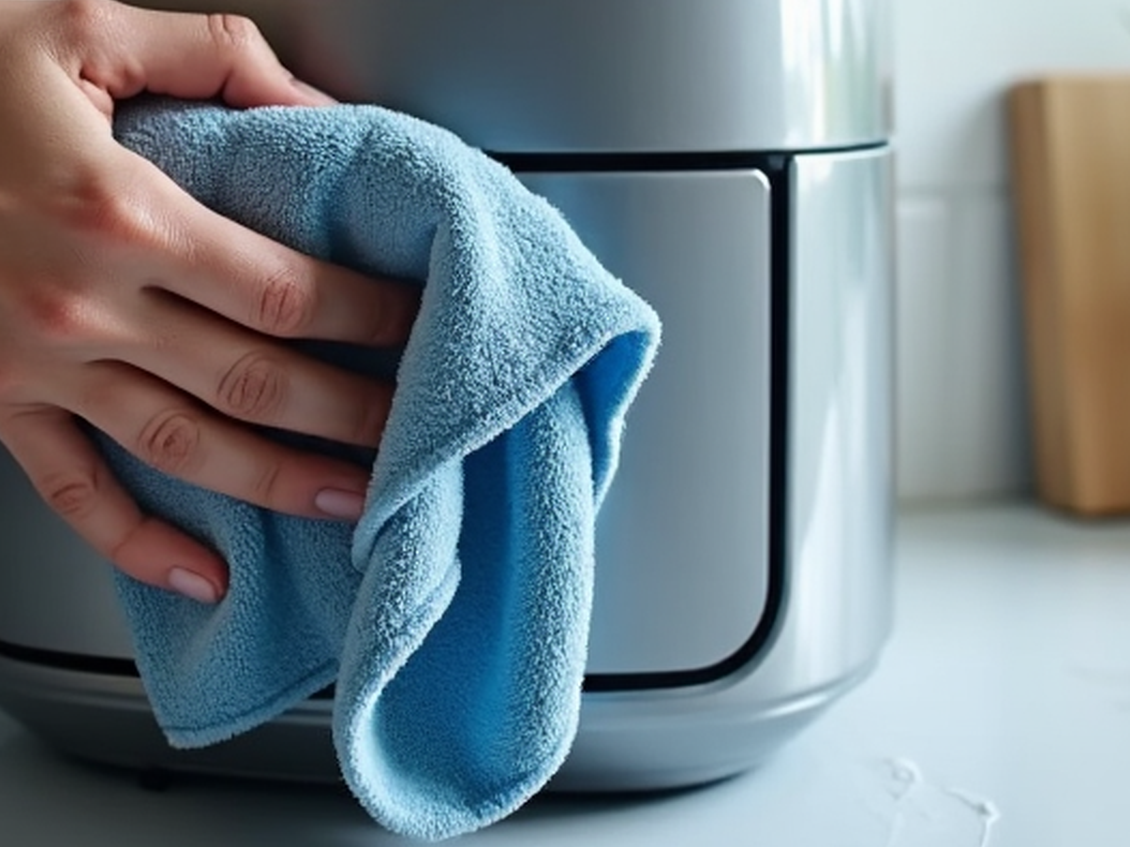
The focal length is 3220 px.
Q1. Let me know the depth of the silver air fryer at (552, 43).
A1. roughly 87.6 cm

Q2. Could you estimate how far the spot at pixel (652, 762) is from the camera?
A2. roughly 91.2 cm

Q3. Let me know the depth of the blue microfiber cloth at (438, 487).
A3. roughly 82.1 cm

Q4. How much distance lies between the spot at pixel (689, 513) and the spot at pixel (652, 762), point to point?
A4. roughly 7.5 cm

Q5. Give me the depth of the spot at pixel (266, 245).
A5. roughly 84.0 cm

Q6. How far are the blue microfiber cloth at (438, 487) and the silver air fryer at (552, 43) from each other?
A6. roughly 13.3 cm

